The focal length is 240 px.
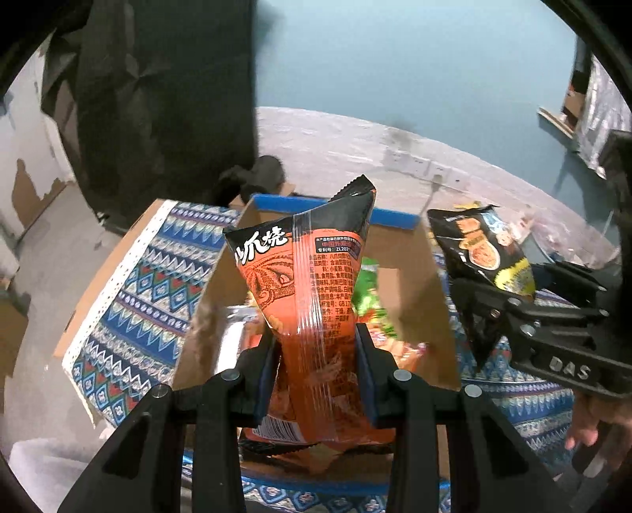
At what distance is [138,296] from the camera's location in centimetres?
29.6

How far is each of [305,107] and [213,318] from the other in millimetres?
757

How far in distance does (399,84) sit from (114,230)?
1.29 metres

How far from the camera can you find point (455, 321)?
0.30m

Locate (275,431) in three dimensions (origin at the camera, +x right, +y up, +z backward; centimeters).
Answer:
(-1.8, -7.9, -9.6)

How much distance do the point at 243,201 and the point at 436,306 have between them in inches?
28.40

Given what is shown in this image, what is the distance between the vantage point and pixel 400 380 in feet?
0.24

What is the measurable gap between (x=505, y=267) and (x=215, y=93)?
2.323ft

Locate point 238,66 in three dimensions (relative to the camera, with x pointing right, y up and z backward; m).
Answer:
(-0.224, 0.595, -0.511)

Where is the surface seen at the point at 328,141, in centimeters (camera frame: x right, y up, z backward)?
(5.2, 44.0, -77.1)

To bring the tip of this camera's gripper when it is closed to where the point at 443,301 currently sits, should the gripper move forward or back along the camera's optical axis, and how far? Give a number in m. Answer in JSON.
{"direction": "forward", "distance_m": 0.070}

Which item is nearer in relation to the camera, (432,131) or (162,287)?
(162,287)

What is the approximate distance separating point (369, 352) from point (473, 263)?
10.3 cm

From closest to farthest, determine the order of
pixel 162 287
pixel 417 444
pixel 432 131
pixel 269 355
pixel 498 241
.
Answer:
pixel 417 444
pixel 269 355
pixel 498 241
pixel 162 287
pixel 432 131

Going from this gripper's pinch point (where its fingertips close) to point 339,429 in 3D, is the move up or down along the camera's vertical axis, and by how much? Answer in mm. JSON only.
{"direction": "down", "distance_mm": 41}

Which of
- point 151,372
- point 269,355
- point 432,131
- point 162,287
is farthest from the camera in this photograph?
point 432,131

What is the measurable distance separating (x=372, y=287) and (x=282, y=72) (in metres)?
0.75

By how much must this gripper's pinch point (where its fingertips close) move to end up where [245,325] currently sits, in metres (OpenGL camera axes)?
(-0.060, -0.016, -0.072)

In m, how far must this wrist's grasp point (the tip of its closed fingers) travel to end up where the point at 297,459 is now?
0.13

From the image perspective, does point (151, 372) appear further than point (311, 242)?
Yes

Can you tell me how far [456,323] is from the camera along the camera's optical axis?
0.984 feet

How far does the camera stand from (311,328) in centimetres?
10.4

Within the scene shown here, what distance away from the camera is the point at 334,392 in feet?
0.33

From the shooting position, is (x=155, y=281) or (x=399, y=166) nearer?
(x=155, y=281)

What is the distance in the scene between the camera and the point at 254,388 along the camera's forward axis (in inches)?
2.92

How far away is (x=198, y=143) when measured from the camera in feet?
1.76

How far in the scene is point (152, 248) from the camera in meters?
0.35
